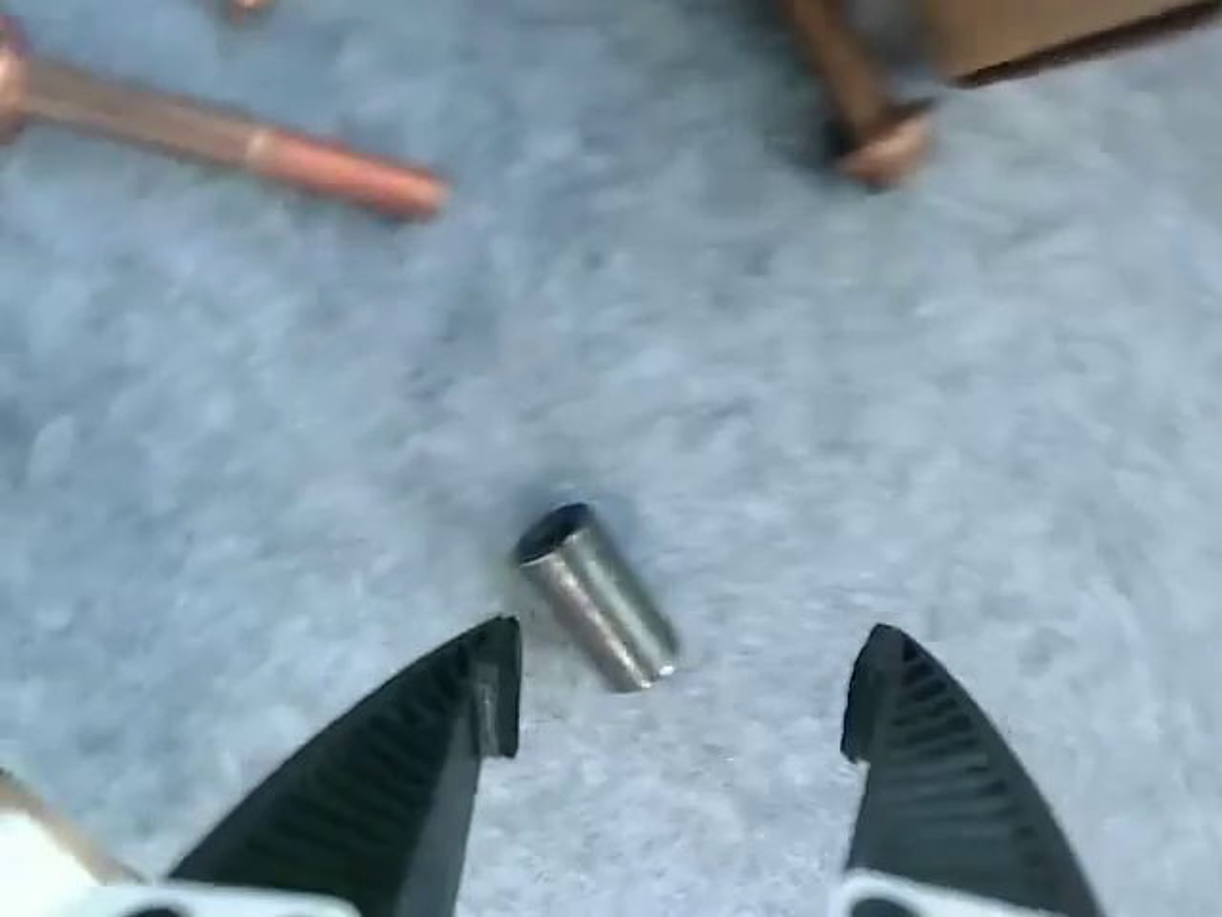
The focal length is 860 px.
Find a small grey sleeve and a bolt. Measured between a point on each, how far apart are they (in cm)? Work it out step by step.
Small grey sleeve: at (596, 597), depth ~ 16.2 cm
Bolt: at (210, 130), depth ~ 13.5 cm
Offset across the image ~ 9.7 cm
Depth offset = 16.2 - 13.5 = 2.7 cm
Total distance = sqrt(offset across the image**2 + depth offset**2) = sqrt(9.7**2 + 2.7**2) = 10.1 cm
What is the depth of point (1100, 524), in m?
0.193
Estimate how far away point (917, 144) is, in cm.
15.5
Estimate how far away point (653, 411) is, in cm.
16.8
